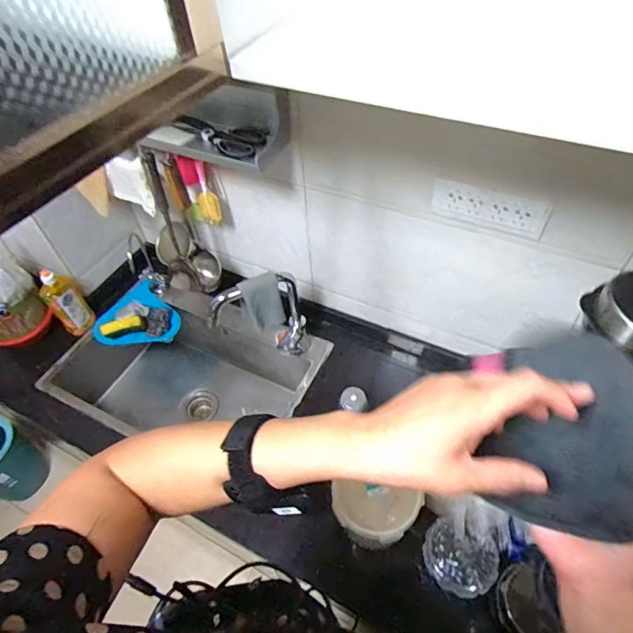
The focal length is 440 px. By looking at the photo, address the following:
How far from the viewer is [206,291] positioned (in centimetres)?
114.4

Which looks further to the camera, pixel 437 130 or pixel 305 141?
pixel 305 141

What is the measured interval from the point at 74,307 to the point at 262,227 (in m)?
0.539

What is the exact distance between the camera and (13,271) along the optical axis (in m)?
1.146

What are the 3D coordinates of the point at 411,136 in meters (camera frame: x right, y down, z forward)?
(0.156, -0.298, 0.728)

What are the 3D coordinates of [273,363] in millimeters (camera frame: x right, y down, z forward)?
(-132, 145, 1357)

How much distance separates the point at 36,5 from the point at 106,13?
0.185 ft

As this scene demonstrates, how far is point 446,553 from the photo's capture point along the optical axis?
774mm

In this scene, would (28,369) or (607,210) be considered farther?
(28,369)

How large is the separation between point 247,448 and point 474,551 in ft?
2.062

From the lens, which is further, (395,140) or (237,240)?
(237,240)

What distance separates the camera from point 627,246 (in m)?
0.687

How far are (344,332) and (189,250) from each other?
44.8 centimetres

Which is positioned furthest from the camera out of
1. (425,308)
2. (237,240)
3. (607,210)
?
(237,240)

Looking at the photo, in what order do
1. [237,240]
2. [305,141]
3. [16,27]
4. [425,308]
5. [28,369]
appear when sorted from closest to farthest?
1. [16,27]
2. [305,141]
3. [425,308]
4. [237,240]
5. [28,369]

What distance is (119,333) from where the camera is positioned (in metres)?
1.182

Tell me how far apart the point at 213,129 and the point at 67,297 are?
0.613m

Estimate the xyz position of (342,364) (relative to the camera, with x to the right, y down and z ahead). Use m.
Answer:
(0.068, 0.125, 1.155)

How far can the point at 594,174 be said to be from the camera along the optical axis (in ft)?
2.157

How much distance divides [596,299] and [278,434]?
21.31 inches

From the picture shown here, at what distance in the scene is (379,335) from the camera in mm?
1162

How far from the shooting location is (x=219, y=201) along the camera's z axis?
3.427 ft

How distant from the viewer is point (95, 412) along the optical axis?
1281 millimetres
